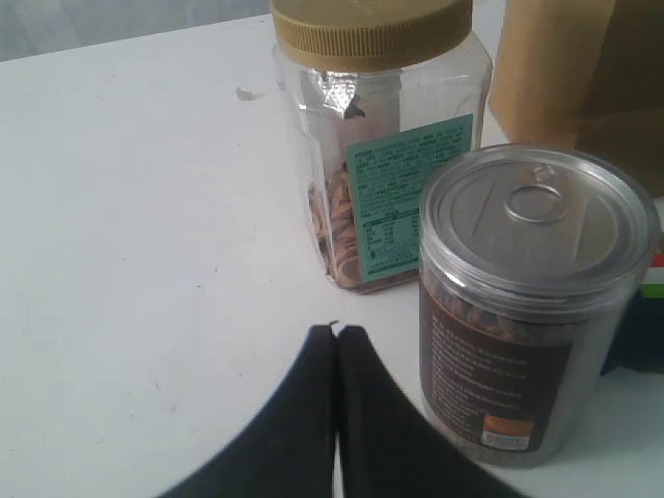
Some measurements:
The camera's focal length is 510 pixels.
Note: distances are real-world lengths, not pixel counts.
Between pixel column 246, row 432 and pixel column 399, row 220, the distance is 21.1 centimeters.
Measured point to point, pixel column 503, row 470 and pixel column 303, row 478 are 19.9 centimeters apart.
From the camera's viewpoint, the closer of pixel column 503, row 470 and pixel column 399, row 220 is pixel column 503, row 470.
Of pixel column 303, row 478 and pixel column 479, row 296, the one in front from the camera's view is pixel column 303, row 478.
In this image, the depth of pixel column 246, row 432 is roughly 7.5 centimeters.
